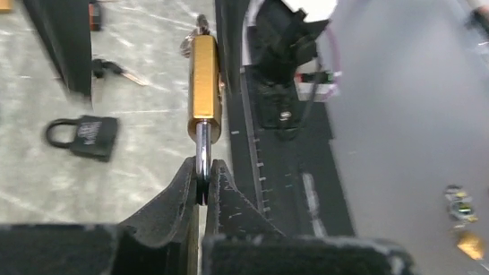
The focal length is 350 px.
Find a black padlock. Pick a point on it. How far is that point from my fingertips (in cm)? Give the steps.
Where the fingertips would meet: pixel (208, 167), depth ≈ 14.9 cm
Black padlock: pixel (95, 133), depth ≈ 42.8 cm
Ahead = object depth − fingertip depth = 42.8 − 14.9 = 27.9 cm
Right of the fingertips ≈ -15.0 cm
Down from the fingertips ≈ -0.9 cm
Straight-line distance = √(ahead² + right² + down²) = √(27.9² + (-15.0)² + (-0.9)²) = 31.7 cm
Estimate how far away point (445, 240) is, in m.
0.466
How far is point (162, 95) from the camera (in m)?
0.507
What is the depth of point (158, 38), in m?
0.561
